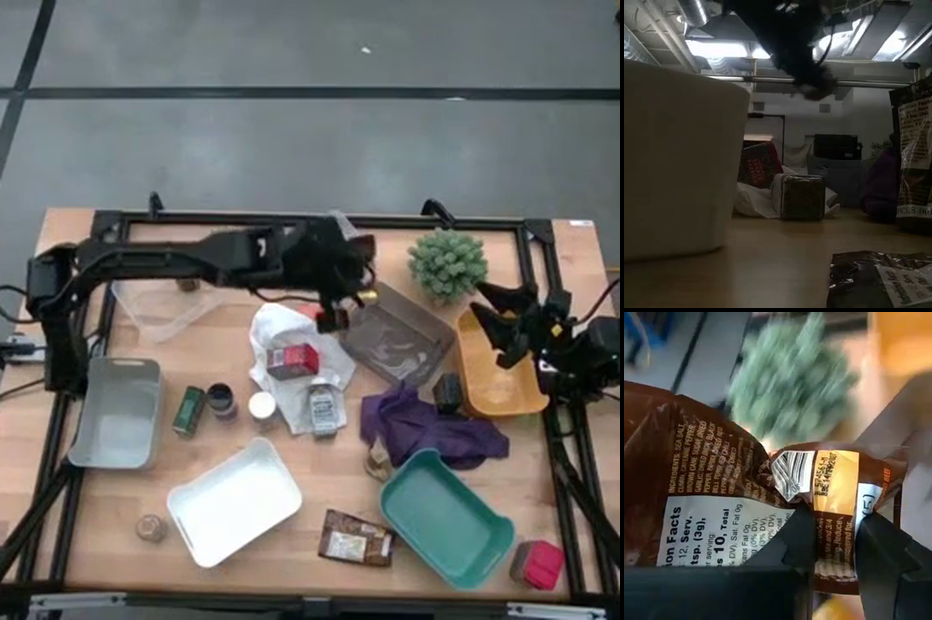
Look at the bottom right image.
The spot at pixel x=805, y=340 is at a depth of 272 millimetres.
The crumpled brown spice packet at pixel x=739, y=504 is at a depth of 108 millimetres.
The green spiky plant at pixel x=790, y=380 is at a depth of 274 millimetres.
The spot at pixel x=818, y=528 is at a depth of 88 millimetres.
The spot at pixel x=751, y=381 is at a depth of 291 millimetres.
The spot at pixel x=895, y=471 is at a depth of 87 millimetres.
